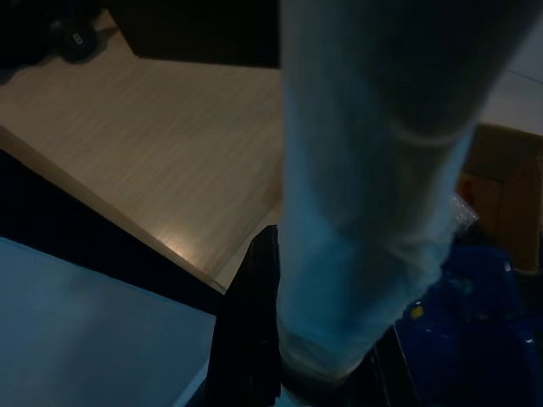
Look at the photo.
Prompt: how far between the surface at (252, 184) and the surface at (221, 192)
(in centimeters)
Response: 8.4

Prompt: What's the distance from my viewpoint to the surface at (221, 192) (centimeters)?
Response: 91.2

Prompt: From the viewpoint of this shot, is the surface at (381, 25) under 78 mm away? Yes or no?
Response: yes

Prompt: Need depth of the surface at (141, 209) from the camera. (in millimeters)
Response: 920

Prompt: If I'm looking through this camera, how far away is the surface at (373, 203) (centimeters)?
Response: 4.7

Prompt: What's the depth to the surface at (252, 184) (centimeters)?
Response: 91.0

